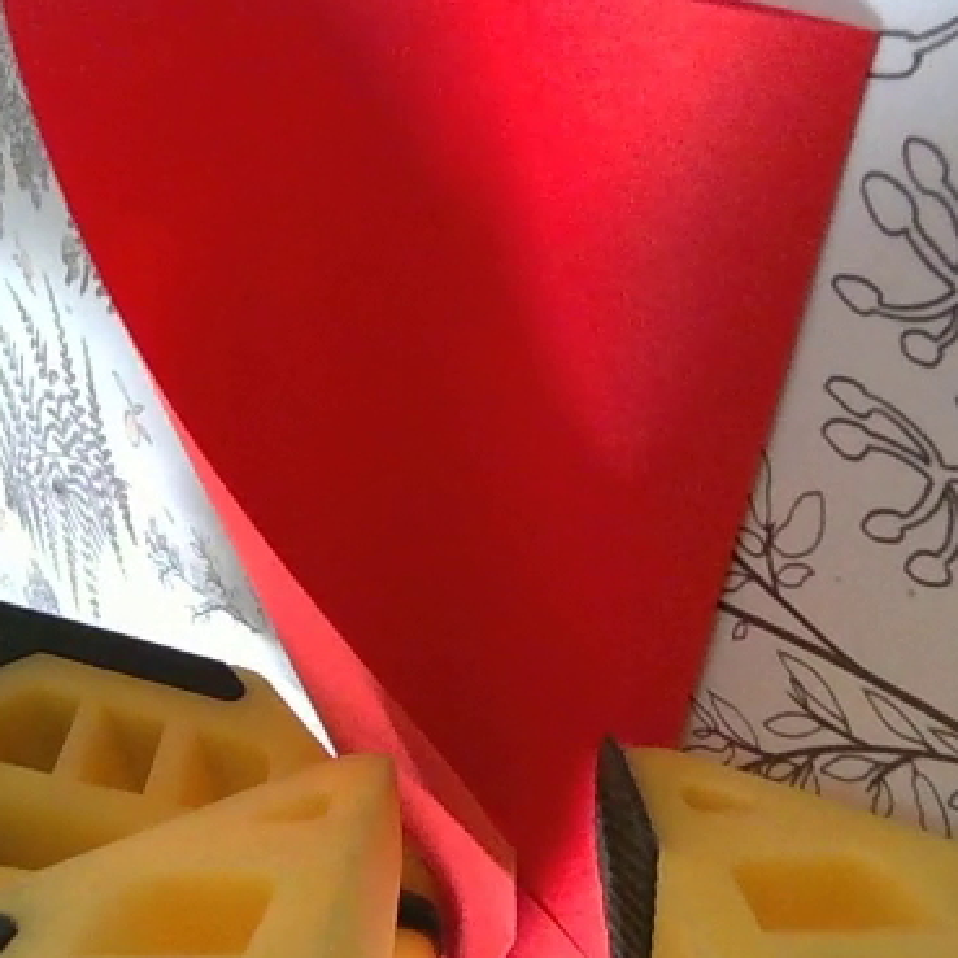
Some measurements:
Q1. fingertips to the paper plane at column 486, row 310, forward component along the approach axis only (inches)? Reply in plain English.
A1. Moving straight along its axis, the tool tip reaches the level of the paper plane at column 486, row 310 after 0.8 inches.

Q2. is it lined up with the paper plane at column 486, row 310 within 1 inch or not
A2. no

